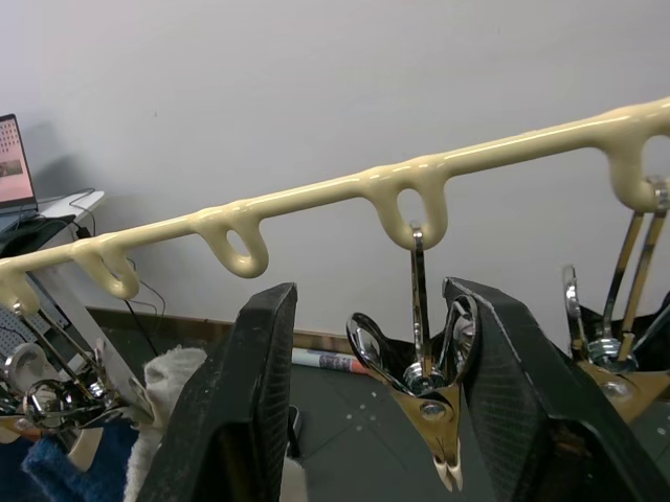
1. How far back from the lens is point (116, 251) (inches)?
Approximately 5.2 inches.
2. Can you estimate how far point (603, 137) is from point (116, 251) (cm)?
Approximately 14.0 centimetres.
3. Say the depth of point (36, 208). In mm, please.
Approximately 938 millimetres.
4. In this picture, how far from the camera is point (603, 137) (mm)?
Approximately 91 millimetres.
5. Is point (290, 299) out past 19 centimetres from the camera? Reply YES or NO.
NO.
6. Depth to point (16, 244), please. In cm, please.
Approximately 85.4 centimetres.
